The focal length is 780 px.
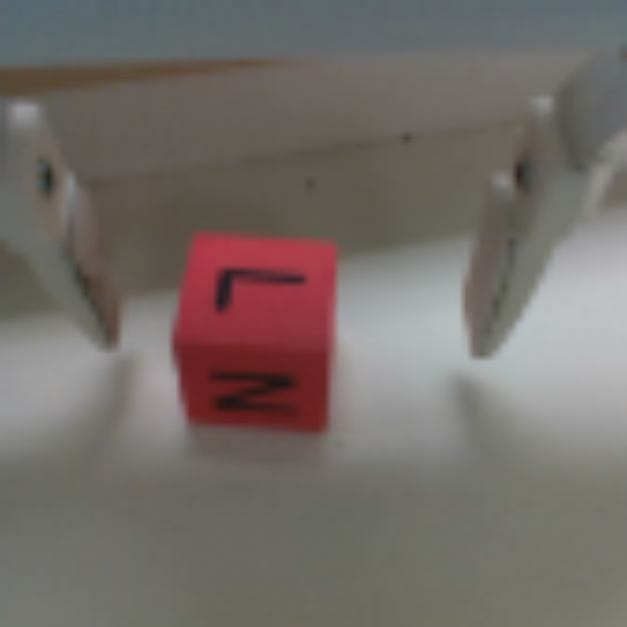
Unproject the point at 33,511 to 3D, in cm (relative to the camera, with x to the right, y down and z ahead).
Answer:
(-6.6, 4.5, 18.1)

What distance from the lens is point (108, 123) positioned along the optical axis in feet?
0.768

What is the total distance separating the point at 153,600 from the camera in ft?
0.554

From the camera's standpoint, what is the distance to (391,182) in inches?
10.05

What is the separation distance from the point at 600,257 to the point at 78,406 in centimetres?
15.7

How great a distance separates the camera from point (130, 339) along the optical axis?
0.695ft

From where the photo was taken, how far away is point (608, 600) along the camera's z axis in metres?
0.172

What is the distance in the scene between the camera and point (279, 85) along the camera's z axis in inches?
9.38

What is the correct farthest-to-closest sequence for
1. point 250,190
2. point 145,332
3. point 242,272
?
point 250,190, point 145,332, point 242,272

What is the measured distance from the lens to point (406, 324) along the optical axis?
219 millimetres

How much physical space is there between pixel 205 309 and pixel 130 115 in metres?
0.093

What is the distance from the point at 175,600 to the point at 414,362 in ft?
0.279

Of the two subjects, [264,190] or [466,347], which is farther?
[264,190]

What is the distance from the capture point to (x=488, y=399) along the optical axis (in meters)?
0.204

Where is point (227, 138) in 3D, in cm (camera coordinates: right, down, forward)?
(-2.9, -5.6, 24.8)

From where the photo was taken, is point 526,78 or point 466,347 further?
point 526,78

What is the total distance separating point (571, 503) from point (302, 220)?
0.371 feet

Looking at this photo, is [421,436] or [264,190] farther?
[264,190]

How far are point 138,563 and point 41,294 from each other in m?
0.086

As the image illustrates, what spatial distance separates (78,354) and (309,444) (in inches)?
2.62

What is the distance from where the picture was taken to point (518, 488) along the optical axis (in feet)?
0.617

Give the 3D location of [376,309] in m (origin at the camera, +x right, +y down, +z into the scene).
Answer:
(0.016, -0.001, 0.221)

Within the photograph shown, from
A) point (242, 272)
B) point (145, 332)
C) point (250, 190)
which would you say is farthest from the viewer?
point (250, 190)
